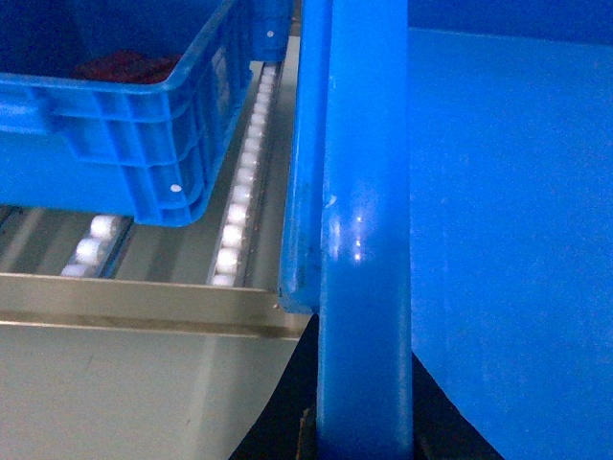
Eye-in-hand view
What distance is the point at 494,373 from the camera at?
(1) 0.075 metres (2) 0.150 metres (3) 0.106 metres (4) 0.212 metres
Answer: (4) 0.212 metres
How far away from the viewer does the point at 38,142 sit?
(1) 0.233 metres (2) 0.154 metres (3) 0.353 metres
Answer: (3) 0.353 metres
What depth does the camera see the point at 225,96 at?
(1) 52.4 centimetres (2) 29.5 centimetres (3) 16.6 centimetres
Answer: (1) 52.4 centimetres
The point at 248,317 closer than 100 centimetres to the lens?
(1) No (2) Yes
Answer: (2) Yes
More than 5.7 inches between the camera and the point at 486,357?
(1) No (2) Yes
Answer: (2) Yes
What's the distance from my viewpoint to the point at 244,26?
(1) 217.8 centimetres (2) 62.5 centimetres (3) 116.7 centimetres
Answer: (2) 62.5 centimetres
